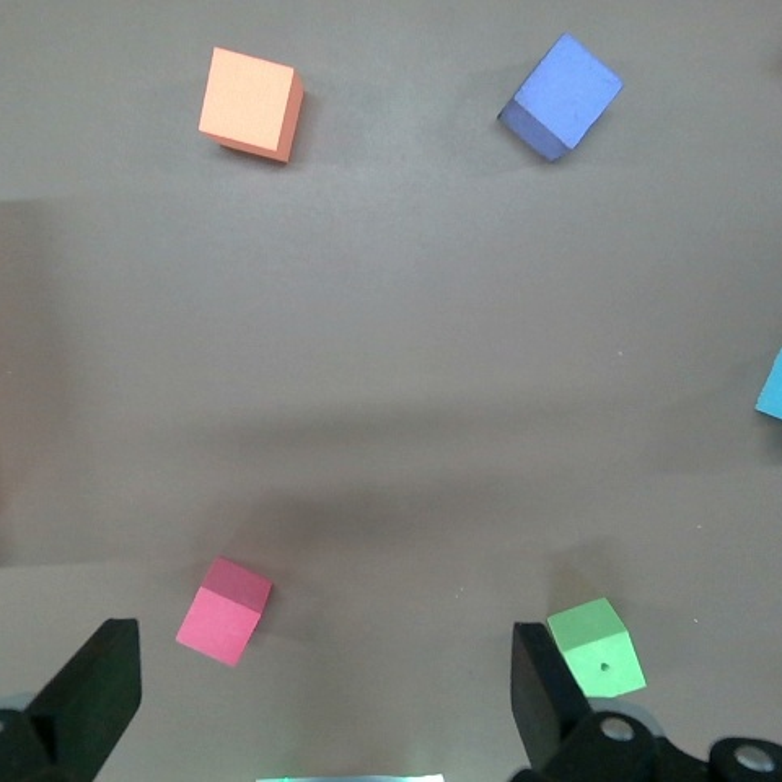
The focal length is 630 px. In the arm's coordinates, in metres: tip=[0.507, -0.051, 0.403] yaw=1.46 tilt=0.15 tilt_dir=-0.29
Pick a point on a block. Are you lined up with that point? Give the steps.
Block: at (571, 88)
Spot straight below the gripper: (368, 362)
Gap right in the image ~ 0.155 m
Gap up in the image ~ 0.210 m
Image right, in the arm's axes = (cos(yaw), sin(yaw)) = (cos(1.46), sin(1.46)) = (0.111, 0.994)
Image up, in the arm's axes = (-sin(yaw), cos(yaw)) = (-0.994, 0.111)
Move = gap right * image right + gap up * image up = 0.155 * (0.111, 0.994) + 0.210 * (-0.994, 0.111) = (-0.192, 0.177) m
Target = tip + move = (0.507, -0.051) + (-0.192, 0.177) = (0.315, 0.126) m
Length of the move = sqrt((-0.192)**2 + 0.177**2) = 0.261 m
Lined up (within 0.02 m)? 0.261 >= 0.02, so no
